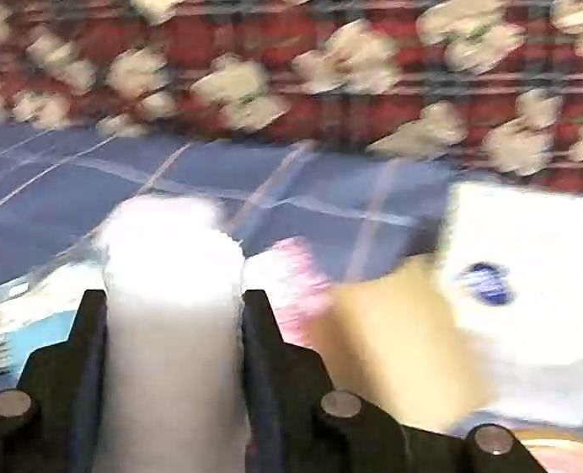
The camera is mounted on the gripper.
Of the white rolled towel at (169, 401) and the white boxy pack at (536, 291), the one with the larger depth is the white boxy pack.
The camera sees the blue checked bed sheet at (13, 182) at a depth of 39 centimeters.
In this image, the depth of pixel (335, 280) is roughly 30 centimeters.
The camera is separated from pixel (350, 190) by 39 centimeters.
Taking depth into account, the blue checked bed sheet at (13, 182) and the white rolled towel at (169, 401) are 37 centimeters apart.
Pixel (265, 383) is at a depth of 9 centimeters.
